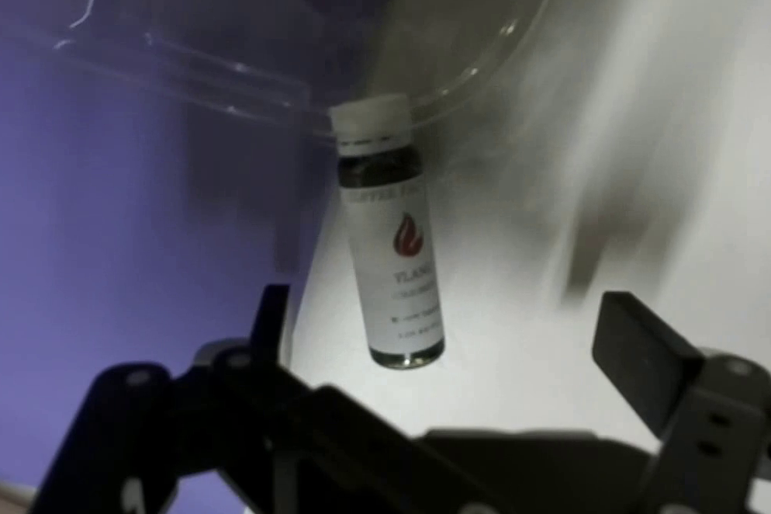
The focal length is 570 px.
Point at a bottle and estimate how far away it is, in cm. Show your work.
Pixel: (380, 169)
Endpoints: (369, 99), (408, 368)
Size in the image = √((408 − 369)² + (368 − 99)²) = 272 px
Real size ≈ 7.8 cm
Depth = focal length × real size / size in the image = 570 × 7.8 / 272 = 16.3 cm
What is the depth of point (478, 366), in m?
0.191
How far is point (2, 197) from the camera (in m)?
0.178
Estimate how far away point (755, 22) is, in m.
0.158
